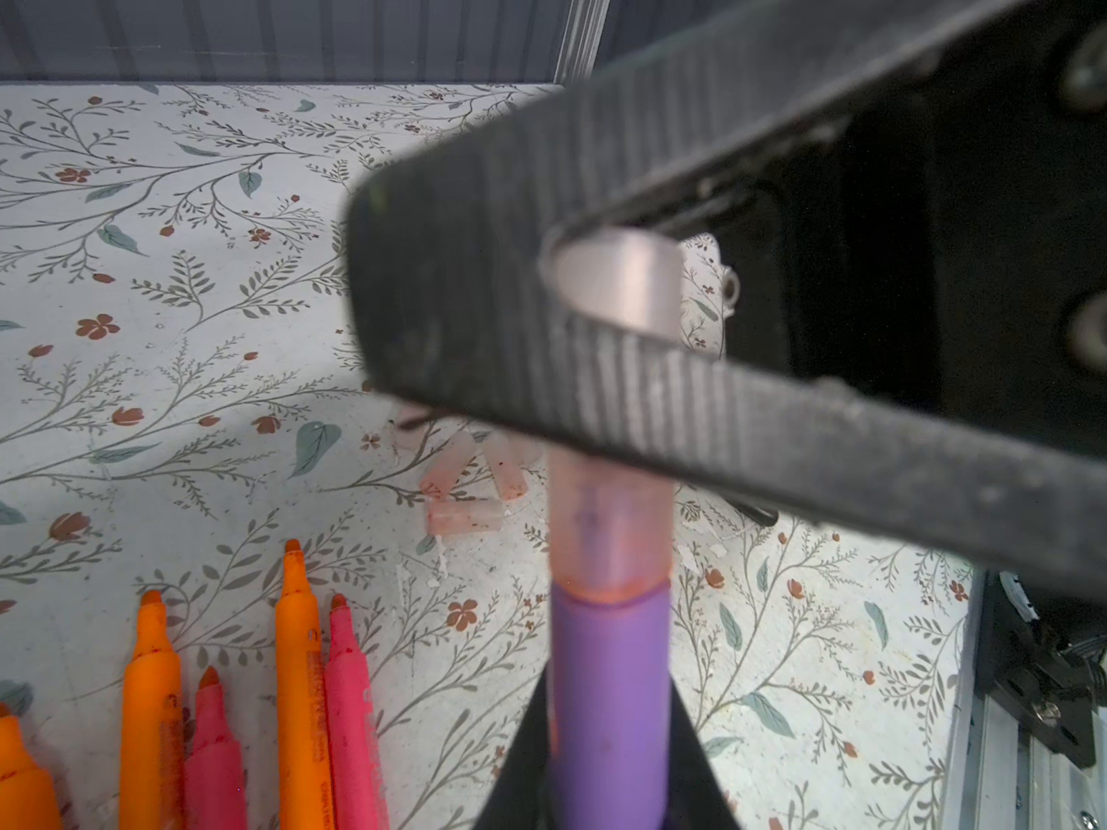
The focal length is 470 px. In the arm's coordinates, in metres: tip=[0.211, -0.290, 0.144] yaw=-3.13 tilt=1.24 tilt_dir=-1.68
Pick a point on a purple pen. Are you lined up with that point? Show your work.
Purple pen: at (609, 689)
Going straight down, the gripper lands at: (499, 774)
Offset right in the picture ≈ -0.015 m (measured parallel to the ground, though from here the point appears right of the landing spot)
Offset up in the picture ≈ -0.014 m (measured parallel to the ground, though from here the point appears above the landing spot)
Picture right, in the arm's axes = (cos(yaw), sin(yaw)) = (cos(-3.13), sin(-3.13)) = (-1.000, -0.012)
Picture up, in the arm's axes = (-sin(yaw), cos(yaw)) = (0.012, -1.000)
Move = offset right × picture right + offset up × picture up = -0.015 × (-1.000, -0.012) + (-0.014) × (0.012, -1.000) = (0.015, 0.014) m
Target = tip + move = (0.211, -0.290) + (0.015, 0.014) = (0.226, -0.276) m
Length of the move = √(0.015² + 0.014²) = 0.021 m
Lined up (within 0.02 m)? 0.021 ≥ 0.02, so no
